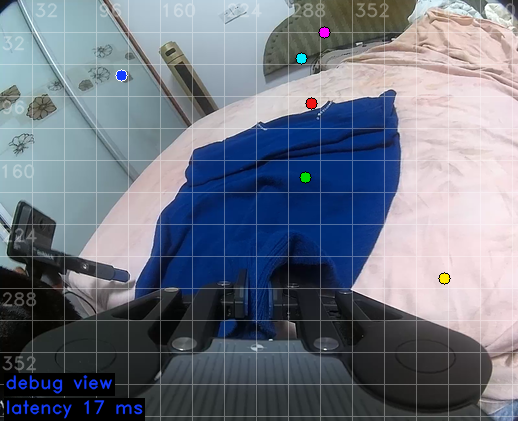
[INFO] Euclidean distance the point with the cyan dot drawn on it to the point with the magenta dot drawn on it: 25.8 cm.
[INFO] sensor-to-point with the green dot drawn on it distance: 29.0 cm.
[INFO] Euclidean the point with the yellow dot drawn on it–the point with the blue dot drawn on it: 188.4 cm.
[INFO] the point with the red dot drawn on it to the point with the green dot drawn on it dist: 35.7 cm.
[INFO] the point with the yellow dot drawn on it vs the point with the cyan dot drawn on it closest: The point with the yellow dot drawn on it.
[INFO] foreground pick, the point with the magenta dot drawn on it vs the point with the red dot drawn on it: The point with the red dot drawn on it.
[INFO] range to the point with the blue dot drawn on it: 127.2 cm.
